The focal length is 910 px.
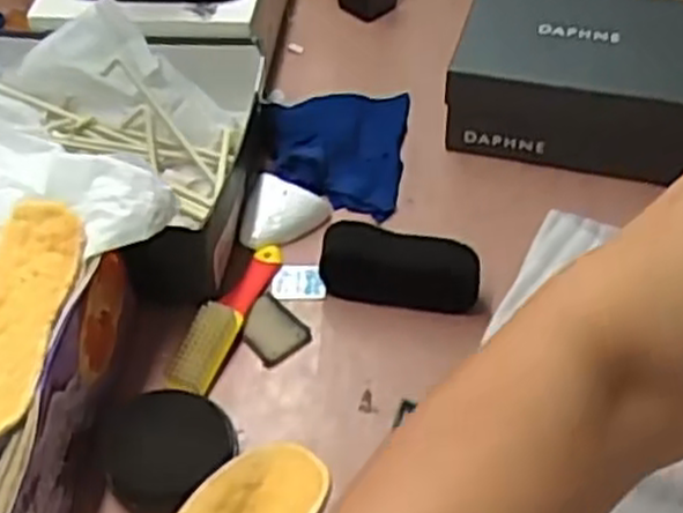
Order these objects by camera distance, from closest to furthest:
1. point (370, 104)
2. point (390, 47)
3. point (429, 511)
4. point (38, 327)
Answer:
point (429, 511), point (38, 327), point (370, 104), point (390, 47)

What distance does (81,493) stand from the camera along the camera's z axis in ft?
2.074

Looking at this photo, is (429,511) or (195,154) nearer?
(429,511)

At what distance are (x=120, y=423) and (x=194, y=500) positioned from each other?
80 mm

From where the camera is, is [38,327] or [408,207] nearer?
[38,327]

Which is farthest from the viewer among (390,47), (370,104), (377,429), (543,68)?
(390,47)

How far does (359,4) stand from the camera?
3.503 ft

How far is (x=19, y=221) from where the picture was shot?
0.608m

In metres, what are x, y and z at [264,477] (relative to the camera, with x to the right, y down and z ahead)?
(-0.055, 0.154, 0.641)

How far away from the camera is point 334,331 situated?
2.434ft

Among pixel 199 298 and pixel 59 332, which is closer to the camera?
pixel 59 332

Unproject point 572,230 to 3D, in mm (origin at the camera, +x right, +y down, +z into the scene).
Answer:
(142, -17, 577)

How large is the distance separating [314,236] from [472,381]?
0.461m

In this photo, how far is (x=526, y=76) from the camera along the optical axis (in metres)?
0.808

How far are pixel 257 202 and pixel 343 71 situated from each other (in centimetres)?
30.0

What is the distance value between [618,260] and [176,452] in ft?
1.351

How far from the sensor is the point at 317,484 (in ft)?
2.135

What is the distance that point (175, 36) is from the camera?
2.807ft

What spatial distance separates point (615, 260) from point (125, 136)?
61.0 cm

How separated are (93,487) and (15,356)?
0.136 metres

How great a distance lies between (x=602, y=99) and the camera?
788 mm

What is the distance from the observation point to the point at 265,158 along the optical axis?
838 millimetres

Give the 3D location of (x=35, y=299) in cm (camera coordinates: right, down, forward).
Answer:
(-19.8, 2.8, 57.7)
